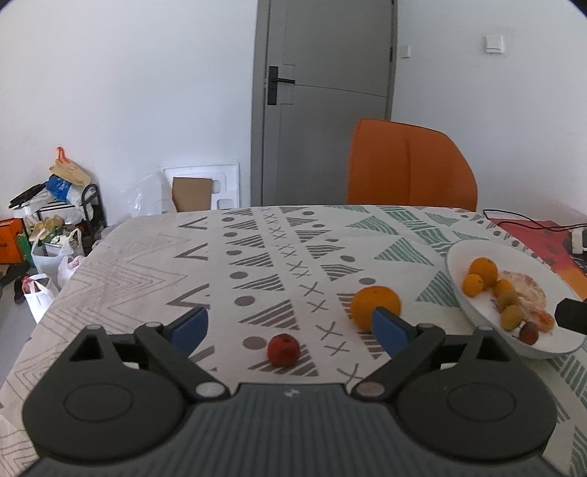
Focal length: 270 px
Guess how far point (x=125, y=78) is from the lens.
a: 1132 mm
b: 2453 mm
a
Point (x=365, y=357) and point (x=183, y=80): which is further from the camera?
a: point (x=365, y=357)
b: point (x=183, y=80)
b
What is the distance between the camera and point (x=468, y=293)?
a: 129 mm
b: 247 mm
b
